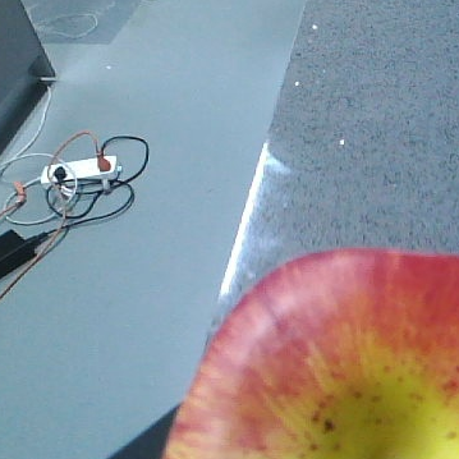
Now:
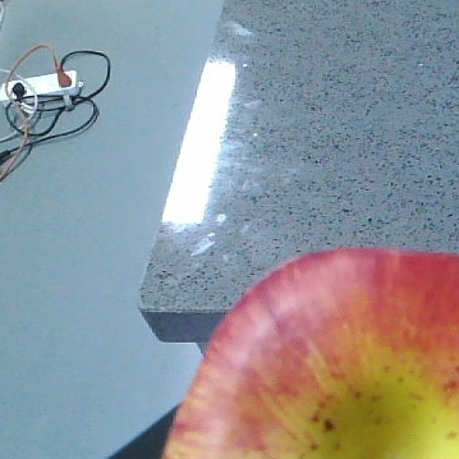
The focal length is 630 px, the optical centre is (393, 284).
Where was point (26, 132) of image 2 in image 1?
[64, 214]
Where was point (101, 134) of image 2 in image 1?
[137, 217]
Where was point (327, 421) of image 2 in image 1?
moved
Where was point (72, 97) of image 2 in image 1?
[110, 181]
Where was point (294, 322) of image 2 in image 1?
moved
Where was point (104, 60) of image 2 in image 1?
[143, 145]
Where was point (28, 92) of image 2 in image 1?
[69, 176]
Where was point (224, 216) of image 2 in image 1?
hidden
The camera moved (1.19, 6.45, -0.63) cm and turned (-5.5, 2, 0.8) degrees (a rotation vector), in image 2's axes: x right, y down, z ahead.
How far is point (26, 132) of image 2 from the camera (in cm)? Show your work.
Match in image 1: (64, 214)
Lens distortion: small
Corrected for the turn = (64, 214) rotated by (5.5, -2, -0.8) degrees = (29, 155)
Parallax in y = 155 - 132 = 23 px
Pixels from centre = 155 - 284 = -129 px
Depth = (focal length * move down - pixels from centre * move ahead) / parallax = (630 * 6.45 - (-129) * (-0.63)) / 23 = (4063.5 - 81.27) / 23 = 3982.23 / 23 = 173.1 cm
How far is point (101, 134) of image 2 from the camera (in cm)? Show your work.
Match in image 1: (137, 217)
Lens distortion: small
Corrected for the turn = (137, 217) rotated by (5.5, -2, -0.8) degrees = (106, 157)
Parallax in y = 157 - 134 = 23 px
Pixels from centre = 157 - 284 = -127 px
Depth = (focal length * move down - pixels from centre * move ahead) / parallax = (630 * 6.45 - (-127) * (-0.63)) / 23 = (4063.5 - 80.01) / 23 = 3983.49 / 23 = 173.2 cm
